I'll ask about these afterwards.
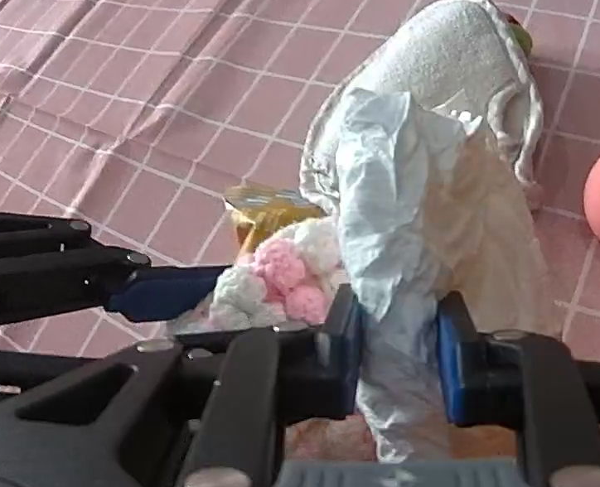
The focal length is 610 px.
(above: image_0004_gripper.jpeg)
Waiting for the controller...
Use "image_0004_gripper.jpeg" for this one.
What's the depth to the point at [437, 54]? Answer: Approximately 292 millimetres
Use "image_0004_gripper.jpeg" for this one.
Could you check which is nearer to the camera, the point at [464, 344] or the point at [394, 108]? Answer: The point at [464, 344]
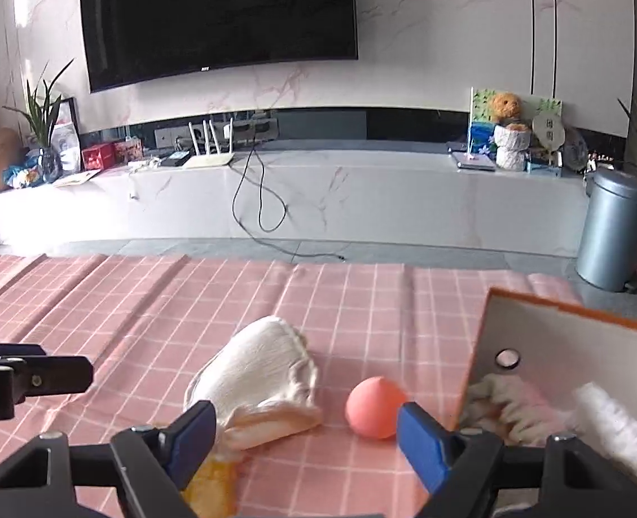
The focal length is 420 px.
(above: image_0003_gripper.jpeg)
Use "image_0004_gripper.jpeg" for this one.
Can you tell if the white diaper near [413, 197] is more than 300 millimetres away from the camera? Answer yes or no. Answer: No
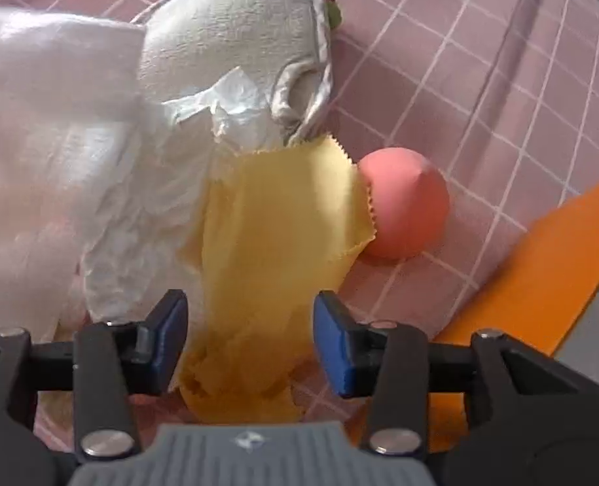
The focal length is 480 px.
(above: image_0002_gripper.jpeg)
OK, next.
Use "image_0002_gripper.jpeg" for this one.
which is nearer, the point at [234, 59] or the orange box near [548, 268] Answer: The orange box near [548, 268]
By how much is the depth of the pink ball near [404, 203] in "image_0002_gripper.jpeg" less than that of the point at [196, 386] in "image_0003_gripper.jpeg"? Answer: 166 millimetres
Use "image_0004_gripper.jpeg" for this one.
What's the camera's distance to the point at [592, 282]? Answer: Approximately 253 millimetres
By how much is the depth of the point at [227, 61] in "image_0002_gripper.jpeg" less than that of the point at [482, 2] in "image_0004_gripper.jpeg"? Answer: 63 millimetres
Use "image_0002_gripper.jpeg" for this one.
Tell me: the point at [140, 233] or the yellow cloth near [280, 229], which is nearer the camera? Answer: The point at [140, 233]
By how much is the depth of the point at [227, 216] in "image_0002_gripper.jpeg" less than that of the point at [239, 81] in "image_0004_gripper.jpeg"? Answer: 208 millimetres
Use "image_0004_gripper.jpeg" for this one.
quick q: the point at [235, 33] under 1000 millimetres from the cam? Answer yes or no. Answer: Yes
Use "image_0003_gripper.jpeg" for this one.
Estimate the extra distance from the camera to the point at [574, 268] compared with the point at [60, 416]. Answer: Approximately 1011 millimetres
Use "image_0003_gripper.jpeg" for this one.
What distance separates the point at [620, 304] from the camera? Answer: Approximately 1148 millimetres
